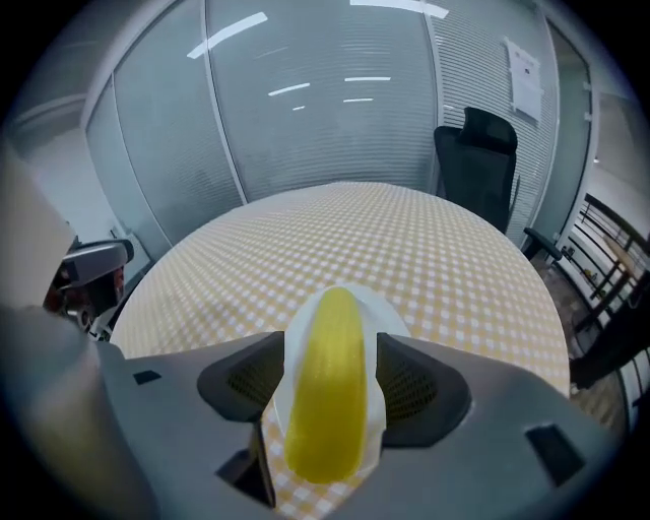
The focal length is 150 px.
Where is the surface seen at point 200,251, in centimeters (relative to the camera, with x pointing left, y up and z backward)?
(33.9, 2.3, -35.0)

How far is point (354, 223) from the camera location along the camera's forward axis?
1.105 feet

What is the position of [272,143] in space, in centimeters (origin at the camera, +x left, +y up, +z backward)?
(26.5, 58.0, -64.0)

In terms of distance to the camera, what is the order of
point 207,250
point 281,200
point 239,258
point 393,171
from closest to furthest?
point 239,258
point 207,250
point 281,200
point 393,171

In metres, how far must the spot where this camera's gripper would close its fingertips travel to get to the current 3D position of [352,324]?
0.028

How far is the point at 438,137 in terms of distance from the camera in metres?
0.456

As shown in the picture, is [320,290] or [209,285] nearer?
[320,290]

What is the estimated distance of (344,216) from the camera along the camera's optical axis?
0.372m

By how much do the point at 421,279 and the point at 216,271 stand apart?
1.170ft

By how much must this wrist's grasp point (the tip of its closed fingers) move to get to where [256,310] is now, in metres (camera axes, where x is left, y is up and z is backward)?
(0.085, -0.014, -0.083)

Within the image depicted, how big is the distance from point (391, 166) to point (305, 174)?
17.33 inches

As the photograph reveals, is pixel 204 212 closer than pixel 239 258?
No

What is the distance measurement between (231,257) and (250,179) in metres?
0.682

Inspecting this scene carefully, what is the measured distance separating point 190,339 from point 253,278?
0.433ft

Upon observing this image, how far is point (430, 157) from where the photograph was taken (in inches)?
23.84

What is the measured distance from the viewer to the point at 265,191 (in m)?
0.807

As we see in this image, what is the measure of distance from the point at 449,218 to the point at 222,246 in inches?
22.32

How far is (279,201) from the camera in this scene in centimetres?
56.8

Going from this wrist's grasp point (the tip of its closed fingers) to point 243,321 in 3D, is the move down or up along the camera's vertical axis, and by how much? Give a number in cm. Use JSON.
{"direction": "down", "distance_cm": 2.6}

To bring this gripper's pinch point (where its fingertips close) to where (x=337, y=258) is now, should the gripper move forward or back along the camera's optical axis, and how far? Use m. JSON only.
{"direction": "forward", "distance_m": 0.145}

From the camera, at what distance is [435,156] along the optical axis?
0.592 m

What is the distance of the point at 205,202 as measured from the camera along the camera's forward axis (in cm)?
85.4

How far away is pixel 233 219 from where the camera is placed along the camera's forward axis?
49.8 cm

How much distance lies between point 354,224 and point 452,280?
0.715ft

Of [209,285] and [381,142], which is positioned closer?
[209,285]

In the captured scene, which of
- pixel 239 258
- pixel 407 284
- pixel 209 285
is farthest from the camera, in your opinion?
pixel 239 258

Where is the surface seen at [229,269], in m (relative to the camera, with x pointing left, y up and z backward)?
(0.186, -0.019, -0.268)
